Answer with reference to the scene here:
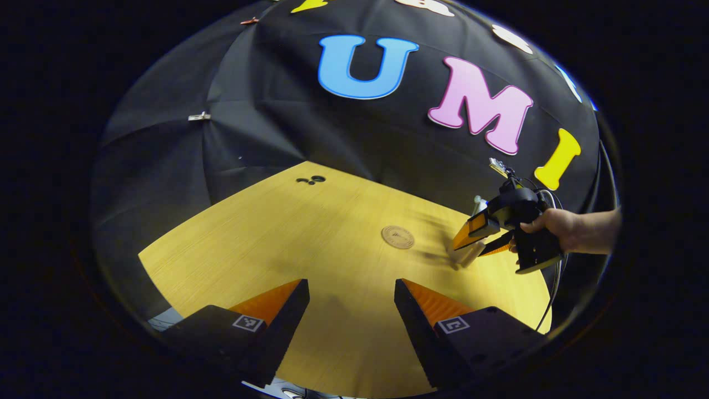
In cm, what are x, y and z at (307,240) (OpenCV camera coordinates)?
(-9.8, 9.6, 35.1)

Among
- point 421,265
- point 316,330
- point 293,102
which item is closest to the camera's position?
point 316,330

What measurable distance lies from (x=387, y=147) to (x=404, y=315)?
60.8 cm

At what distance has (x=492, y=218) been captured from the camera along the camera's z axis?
8.37 inches

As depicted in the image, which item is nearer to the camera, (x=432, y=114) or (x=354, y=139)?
(x=432, y=114)

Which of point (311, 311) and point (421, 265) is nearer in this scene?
point (311, 311)

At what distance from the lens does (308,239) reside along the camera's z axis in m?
0.357

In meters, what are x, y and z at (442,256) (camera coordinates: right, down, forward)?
(0.224, 0.163, 0.394)

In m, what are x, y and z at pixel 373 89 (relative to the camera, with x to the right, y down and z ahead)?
(0.062, -0.399, 0.468)

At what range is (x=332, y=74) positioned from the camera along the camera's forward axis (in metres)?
0.457

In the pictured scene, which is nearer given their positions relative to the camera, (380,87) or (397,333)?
(397,333)

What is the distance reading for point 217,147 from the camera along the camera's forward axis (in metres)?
0.531

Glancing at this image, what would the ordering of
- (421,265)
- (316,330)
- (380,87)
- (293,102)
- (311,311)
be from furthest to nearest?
(293,102)
(380,87)
(421,265)
(311,311)
(316,330)

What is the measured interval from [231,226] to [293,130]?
0.498 metres

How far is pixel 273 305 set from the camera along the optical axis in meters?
0.092

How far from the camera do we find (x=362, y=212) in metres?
0.505

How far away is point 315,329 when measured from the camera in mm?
182

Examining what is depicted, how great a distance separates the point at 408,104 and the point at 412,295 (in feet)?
1.895

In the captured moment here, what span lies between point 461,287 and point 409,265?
0.461 ft

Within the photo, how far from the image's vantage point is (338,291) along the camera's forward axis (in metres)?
0.257

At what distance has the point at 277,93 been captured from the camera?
52.2 centimetres

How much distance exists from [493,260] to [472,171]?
0.365 metres

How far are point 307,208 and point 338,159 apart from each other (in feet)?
1.130
